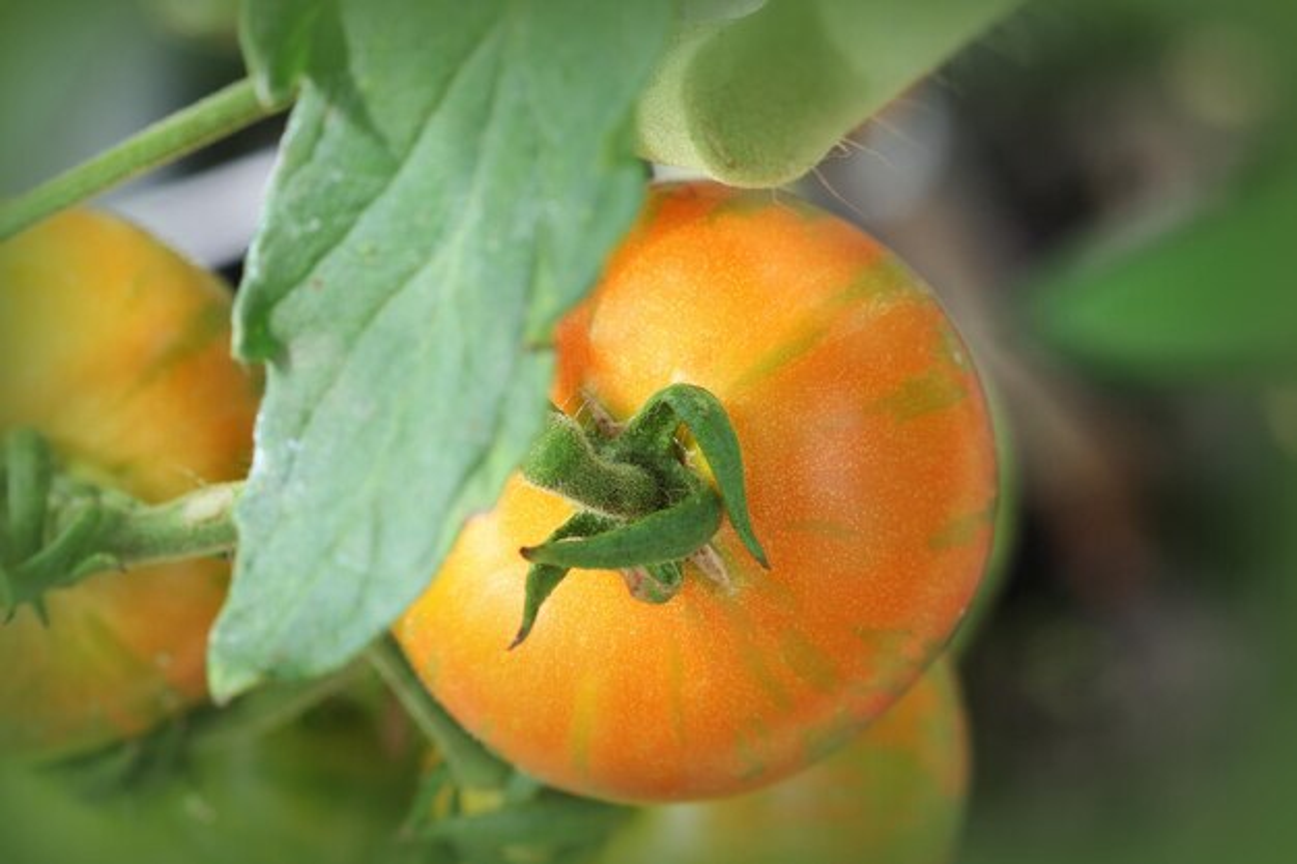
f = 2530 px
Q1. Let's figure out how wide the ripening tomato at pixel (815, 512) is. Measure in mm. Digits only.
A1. 62

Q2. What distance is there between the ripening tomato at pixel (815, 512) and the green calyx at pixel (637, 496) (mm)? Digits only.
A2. 19

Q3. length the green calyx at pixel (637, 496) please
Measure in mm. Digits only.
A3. 29

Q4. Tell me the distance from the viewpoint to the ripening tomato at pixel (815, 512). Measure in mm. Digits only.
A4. 248

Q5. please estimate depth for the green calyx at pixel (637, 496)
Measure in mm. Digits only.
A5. 239

